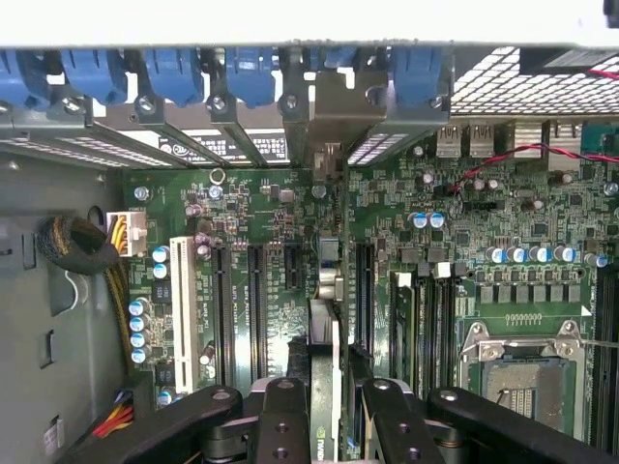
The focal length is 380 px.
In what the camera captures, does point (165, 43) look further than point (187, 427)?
No

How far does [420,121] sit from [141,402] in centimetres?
19.9

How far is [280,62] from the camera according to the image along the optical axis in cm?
10.1

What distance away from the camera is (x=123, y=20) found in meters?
0.065

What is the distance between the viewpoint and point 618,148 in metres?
0.216

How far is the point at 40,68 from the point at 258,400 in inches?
4.16

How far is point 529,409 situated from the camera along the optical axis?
8.91 inches

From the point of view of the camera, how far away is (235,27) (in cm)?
6.5

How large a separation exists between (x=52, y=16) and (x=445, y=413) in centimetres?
11.6

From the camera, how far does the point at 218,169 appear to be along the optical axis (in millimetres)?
213

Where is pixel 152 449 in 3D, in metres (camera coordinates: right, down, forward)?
(-0.033, 0.045, 0.079)

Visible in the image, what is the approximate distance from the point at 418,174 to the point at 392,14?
0.158 metres

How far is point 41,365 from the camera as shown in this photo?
15.6cm

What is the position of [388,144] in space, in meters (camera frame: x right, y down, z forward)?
(0.030, -0.035, 0.144)

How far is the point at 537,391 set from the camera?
226mm

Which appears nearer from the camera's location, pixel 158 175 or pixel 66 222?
pixel 66 222

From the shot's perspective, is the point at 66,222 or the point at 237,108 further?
the point at 66,222

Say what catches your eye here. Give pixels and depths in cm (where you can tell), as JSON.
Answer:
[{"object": "gpu", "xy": [327, 318]}, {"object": "motherboard", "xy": [464, 231], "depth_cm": 21.9}, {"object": "blue clips", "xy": [175, 72], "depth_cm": 9.1}]
